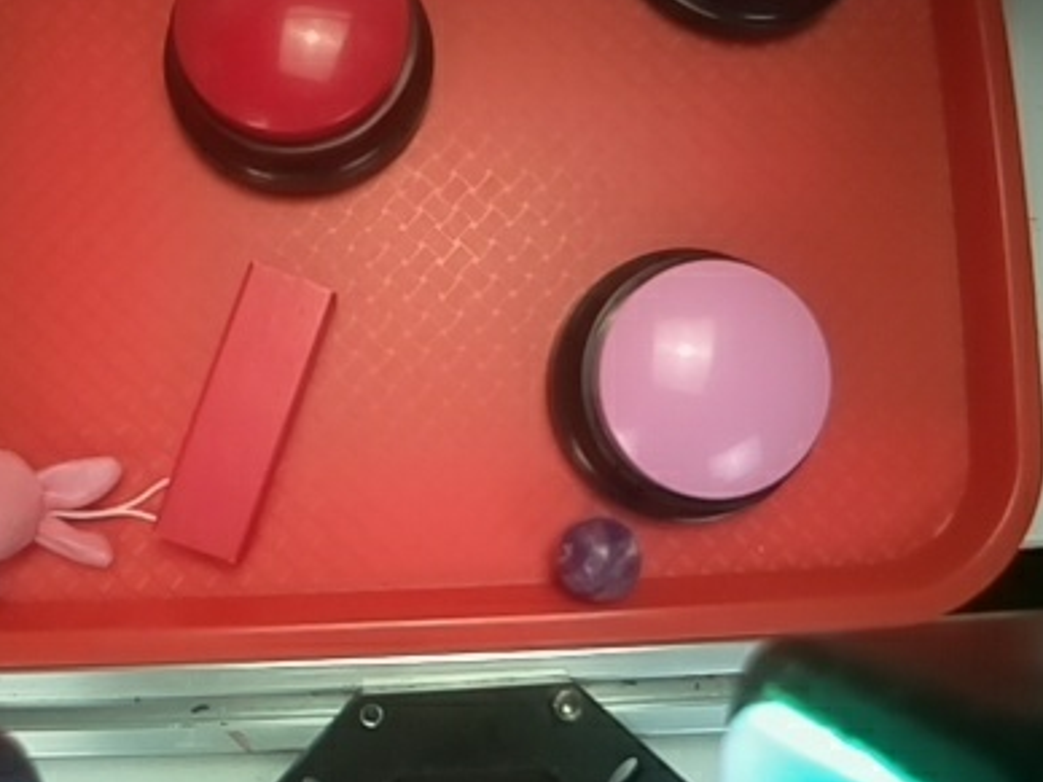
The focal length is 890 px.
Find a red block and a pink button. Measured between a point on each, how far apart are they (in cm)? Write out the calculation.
Red block: at (262, 369), depth: about 27.5 cm
Pink button: at (716, 366), depth: about 25.6 cm
Offset across the image: about 13.4 cm
Depth offset = 27.5 - 25.6 = 1.9 cm
Total distance = sqrt(offset across the image^2 + depth offset^2) = sqrt(13.4^2 + 1.9^2) = 13.5 cm
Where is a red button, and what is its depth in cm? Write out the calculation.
Position in the image: (291, 30)
Edges: (173, 30), (412, 30)
Size in the image = 412 - 173 = 239 px
Actual size: about 7.2 cm
Depth = focal length * actual size / size in the image = 890 * 7.2 / 239 = 26.8 cm
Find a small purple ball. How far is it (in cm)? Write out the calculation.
Position in the image: (600, 549)
Edges: (557, 558), (641, 558)
Size in the image = 641 - 557 = 84 px
Actual size: about 2.5 cm
Depth = focal length * actual size / size in the image = 890 * 2.5 / 84 = 26.5 cm
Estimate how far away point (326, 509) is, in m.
0.286
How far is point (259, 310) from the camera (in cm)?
27.5
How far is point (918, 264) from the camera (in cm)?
29.2
